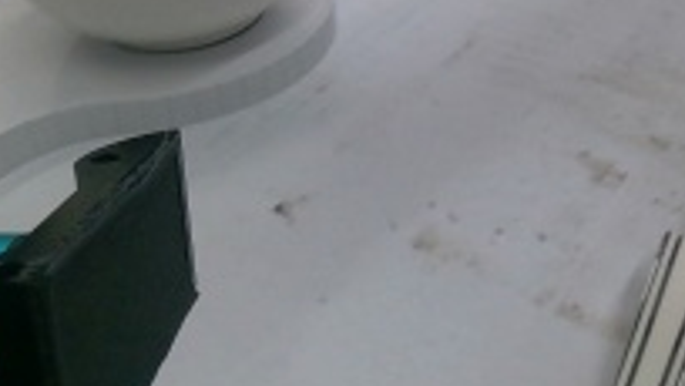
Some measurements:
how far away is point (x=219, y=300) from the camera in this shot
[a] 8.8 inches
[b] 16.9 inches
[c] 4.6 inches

a

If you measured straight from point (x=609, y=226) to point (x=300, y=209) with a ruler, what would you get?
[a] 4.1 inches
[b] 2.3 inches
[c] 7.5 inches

a

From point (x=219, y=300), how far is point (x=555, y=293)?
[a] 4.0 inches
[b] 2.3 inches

a

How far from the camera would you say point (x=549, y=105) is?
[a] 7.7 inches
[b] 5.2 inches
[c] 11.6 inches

c

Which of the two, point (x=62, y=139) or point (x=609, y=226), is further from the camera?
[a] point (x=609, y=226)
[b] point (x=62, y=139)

b

